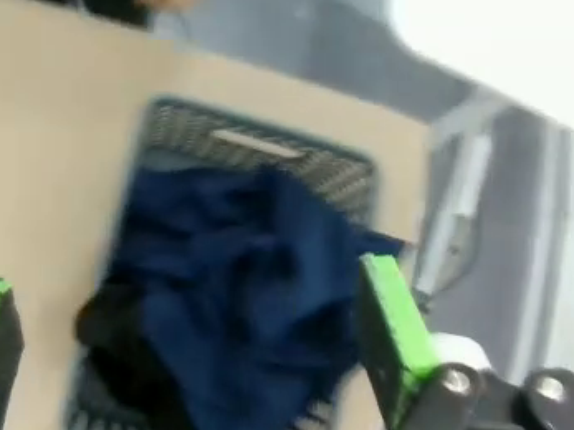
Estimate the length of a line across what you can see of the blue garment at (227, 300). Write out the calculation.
Actual size ≈ 18.3 cm
Endpoints: (177, 382), (300, 182)
Size in pixels = √((300 - 177)² + (382 - 182)²) = 235 px
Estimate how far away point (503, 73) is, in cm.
74.7
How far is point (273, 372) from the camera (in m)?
0.42
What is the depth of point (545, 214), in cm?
170.2
